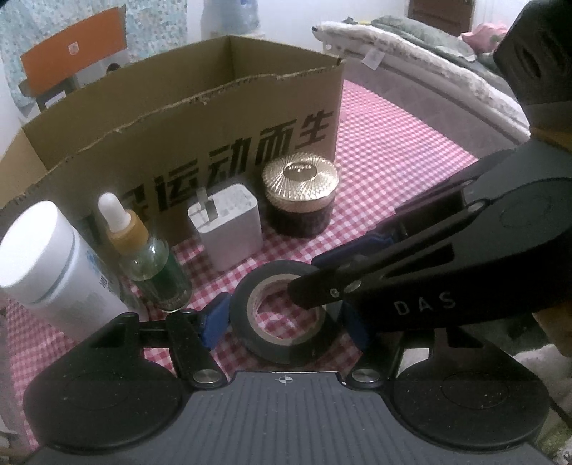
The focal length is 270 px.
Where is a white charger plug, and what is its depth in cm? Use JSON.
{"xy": [229, 229], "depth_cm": 16.3}
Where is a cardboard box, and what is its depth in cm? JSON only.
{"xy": [179, 125], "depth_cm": 13.6}
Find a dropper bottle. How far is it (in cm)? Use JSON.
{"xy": [150, 261], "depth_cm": 13.1}
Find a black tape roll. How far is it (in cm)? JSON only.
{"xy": [282, 343], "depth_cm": 13.6}
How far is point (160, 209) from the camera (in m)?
0.168
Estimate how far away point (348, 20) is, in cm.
62.6
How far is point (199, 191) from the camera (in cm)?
15.4
